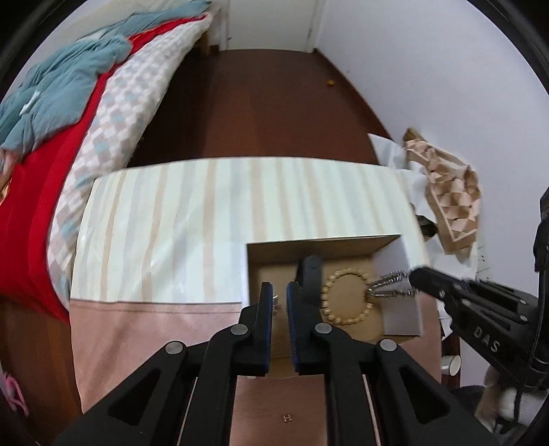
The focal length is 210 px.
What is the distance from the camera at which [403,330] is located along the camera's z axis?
7.38 inches

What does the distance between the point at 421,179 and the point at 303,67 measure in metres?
1.380

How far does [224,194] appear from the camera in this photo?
270 mm

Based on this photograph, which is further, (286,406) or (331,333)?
(286,406)

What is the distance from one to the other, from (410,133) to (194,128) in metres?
0.991

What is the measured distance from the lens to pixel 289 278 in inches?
9.38

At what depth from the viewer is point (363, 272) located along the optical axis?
0.246 metres

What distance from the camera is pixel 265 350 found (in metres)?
0.067

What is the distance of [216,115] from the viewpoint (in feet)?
3.083

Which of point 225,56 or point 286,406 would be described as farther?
point 225,56

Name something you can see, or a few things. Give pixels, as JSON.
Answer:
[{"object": "chain", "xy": [391, 280]}]

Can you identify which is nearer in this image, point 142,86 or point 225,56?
point 142,86

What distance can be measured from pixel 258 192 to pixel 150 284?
181 mm

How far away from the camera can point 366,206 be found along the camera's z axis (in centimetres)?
29.3

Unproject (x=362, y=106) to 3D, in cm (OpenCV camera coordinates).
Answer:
(56.1, -81.7, 110.4)

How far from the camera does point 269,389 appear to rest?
0.186 metres

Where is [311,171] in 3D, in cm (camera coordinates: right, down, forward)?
(5.3, -9.3, 30.4)

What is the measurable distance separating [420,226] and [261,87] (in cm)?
117.8
